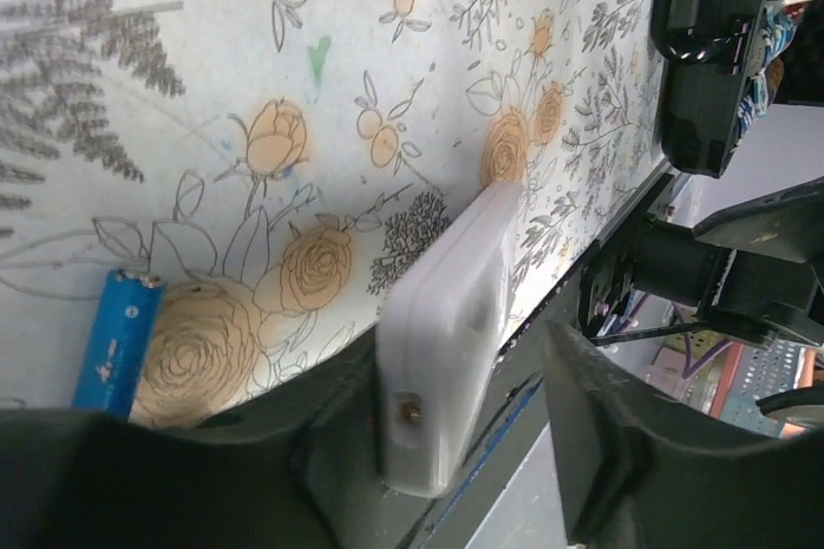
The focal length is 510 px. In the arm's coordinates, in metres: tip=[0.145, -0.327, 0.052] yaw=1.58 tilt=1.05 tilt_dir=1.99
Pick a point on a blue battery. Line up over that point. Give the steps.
Blue battery: at (132, 292)
Where the gripper would land: (366, 291)
Offset right in the image ≈ -0.067 m
Offset up in the image ≈ 0.039 m
Image right, in the arm's axes = (cos(yaw), sin(yaw)) = (cos(1.58), sin(1.58)) = (-0.009, 1.000)
Image up, in the arm's axes = (-sin(yaw), cos(yaw)) = (-1.000, -0.009)
Move = offset right * image right + offset up * image up = -0.067 * (-0.009, 1.000) + 0.039 * (-1.000, -0.009) = (-0.038, -0.067) m
New position = tip + move = (0.145, -0.327) + (-0.038, -0.067) = (0.107, -0.394) m
Length of the move = sqrt((-0.038)^2 + (-0.067)^2) = 0.077 m
Lined up already (within 0.02 m)? 0.077 >= 0.02, so no
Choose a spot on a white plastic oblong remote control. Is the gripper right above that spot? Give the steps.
White plastic oblong remote control: at (445, 312)
Where the gripper would land: (366, 291)
Offset right in the image ≈ -0.031 m, ignoring height (the point only appears right of the landing spot because of the viewpoint)
Offset up in the image ≈ 0.030 m, ignoring height (the point only appears below the landing spot because of the viewpoint)
Image right, in the arm's axes = (cos(yaw), sin(yaw)) = (cos(1.58), sin(1.58)) = (-0.009, 1.000)
Image up, in the arm's axes = (-sin(yaw), cos(yaw)) = (-1.000, -0.009)
Move = offset right * image right + offset up * image up = -0.031 * (-0.009, 1.000) + 0.030 * (-1.000, -0.009) = (-0.030, -0.031) m
New position = tip + move = (0.145, -0.327) + (-0.030, -0.031) = (0.115, -0.358) m
Length of the move = sqrt((-0.030)^2 + (-0.031)^2) = 0.043 m
Lined up (within 0.02 m)? 0.043 >= 0.02, so no
